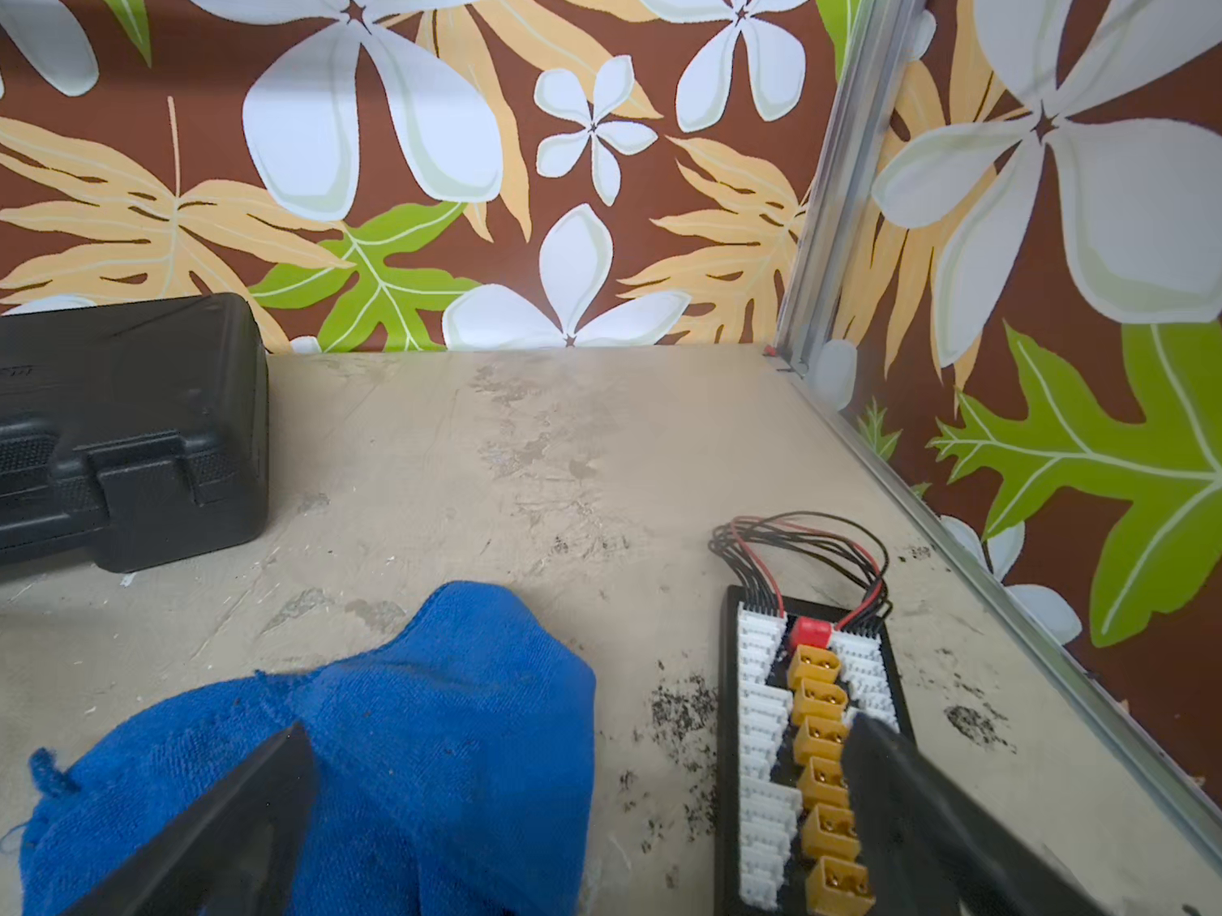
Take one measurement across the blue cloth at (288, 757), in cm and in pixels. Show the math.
Actual span ~ 17.7 cm
Endpoints: (32, 757), (593, 757)
Span in pixels = 593 - 32 = 561 px
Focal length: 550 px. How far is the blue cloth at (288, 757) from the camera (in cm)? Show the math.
Depth = focal length * actual span / span in pixels = 550 * 17.7 / 561 = 17.4 cm
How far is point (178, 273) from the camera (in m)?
0.447
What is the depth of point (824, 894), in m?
0.156
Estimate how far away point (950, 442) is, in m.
0.388
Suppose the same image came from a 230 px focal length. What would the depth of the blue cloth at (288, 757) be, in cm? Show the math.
Depth = focal length * actual span / span in pixels = 230 * 17.7 / 561 = 7.3 cm
